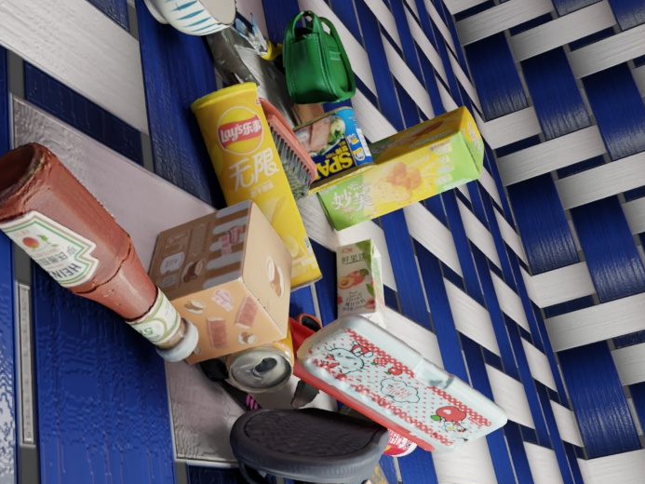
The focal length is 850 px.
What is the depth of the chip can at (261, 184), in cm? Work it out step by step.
Opposite edges: (221, 88), (295, 287)
Actual size parallel to the image plane: about 21.8 cm
Size in pixels = sqrt((295 - 221)^2 + (287 - 88)^2) = 212 px
Depth = focal length * actual size / size in pixels = 850 * 21.8 / 212 = 87.4 cm
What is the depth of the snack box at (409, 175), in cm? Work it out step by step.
Opposite edges: (320, 201), (481, 136)
Actual size parallel to the image plane: about 24.0 cm
Size in pixels = sqrt((481 - 320)^2 + (201 - 136)^2) = 174 px
Depth = focal length * actual size / size in pixels = 850 * 24.0 / 174 = 117.2 cm
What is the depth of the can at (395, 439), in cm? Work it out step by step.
Opposite edges: (338, 409), (414, 450)
Actual size parallel to the image plane: about 9.9 cm
Size in pixels = sqrt((414 - 338)^2 + (450 - 409)^2) = 86 px
Depth = focal length * actual size / size in pixels = 850 * 9.9 / 86 = 97.8 cm
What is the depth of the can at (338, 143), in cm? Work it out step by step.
Opposite edges: (310, 187), (373, 160)
Actual size parallel to the image plane: about 8.6 cm
Size in pixels = sqrt((373 - 310)^2 + (187 - 160)^2) = 69 px
Depth = focal length * actual size / size in pixels = 850 * 8.6 / 69 = 105.9 cm
